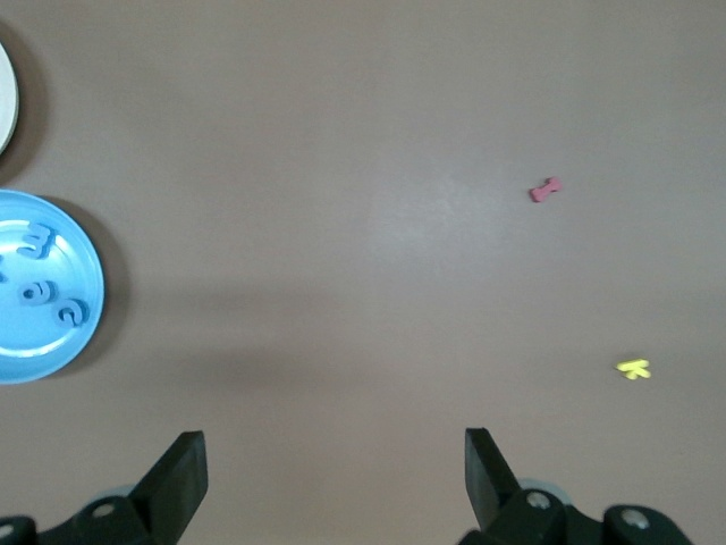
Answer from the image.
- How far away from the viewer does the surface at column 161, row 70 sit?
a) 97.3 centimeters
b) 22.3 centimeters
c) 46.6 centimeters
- c)
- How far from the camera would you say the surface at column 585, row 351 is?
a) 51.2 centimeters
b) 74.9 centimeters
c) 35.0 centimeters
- a)
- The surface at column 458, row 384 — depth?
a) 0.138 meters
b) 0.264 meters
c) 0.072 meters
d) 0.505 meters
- d)
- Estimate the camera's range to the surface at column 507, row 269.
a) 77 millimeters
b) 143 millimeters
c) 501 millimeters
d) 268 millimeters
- c)
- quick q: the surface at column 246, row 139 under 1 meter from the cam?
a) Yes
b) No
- a)
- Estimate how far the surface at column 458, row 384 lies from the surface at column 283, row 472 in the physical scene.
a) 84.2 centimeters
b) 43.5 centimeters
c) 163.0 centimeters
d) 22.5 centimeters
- d)
